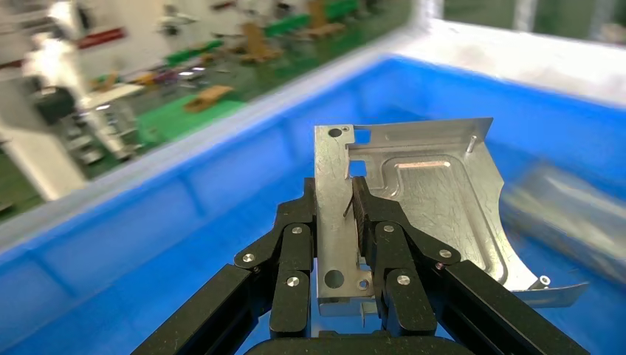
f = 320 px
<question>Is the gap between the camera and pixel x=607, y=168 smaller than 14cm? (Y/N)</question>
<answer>N</answer>
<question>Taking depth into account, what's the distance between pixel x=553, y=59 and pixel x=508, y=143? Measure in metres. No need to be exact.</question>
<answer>roughly 0.23m</answer>
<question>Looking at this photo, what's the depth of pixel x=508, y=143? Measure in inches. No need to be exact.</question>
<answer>Around 13in.</answer>
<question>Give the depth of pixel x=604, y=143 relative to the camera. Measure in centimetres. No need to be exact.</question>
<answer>27cm, roughly.</answer>
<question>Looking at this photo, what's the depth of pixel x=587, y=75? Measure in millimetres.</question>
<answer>It's about 425mm away.</answer>
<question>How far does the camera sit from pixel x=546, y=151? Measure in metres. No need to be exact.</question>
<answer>Roughly 0.31m from the viewpoint.</answer>
